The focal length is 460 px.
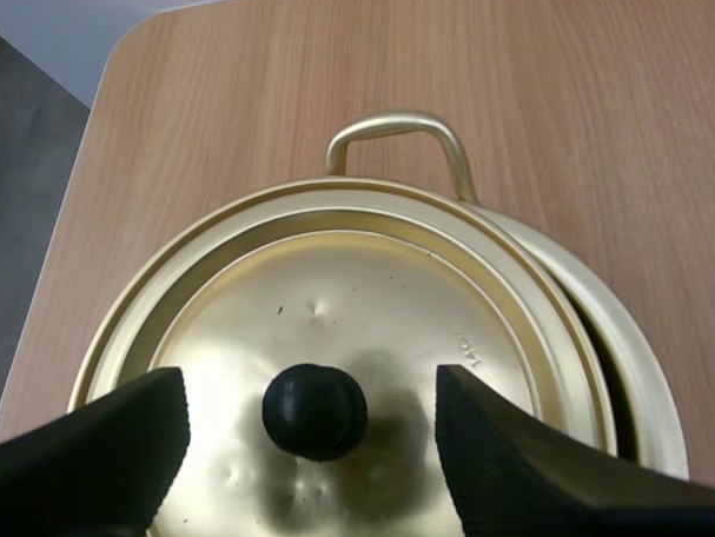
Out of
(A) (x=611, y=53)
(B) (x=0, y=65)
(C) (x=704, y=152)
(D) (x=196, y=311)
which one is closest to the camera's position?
(D) (x=196, y=311)

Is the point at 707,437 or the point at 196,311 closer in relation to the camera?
the point at 196,311

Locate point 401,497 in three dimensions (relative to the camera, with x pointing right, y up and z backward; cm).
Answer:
(1.2, -6.3, -12.6)

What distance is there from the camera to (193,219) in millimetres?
286

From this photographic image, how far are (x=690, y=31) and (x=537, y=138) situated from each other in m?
0.104

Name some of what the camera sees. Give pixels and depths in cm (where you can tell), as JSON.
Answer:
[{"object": "looped pot handle", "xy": [394, 141]}, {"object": "black knob", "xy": [315, 412], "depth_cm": 10.8}]

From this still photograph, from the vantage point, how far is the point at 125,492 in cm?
8.7

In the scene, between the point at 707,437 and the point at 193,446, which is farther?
the point at 707,437

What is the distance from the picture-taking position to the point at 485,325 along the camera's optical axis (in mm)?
143

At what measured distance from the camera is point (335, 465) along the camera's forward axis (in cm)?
13.0

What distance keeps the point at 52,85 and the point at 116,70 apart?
165.8 centimetres

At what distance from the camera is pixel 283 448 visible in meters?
0.115

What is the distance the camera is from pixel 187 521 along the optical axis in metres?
0.134

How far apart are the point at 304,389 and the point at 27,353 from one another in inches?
10.11

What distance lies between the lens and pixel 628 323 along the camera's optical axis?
5.42 inches

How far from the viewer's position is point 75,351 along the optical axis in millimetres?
272

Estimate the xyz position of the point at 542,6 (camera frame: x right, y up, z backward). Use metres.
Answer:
(0.114, 0.162, -0.279)

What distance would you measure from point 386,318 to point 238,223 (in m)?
0.060
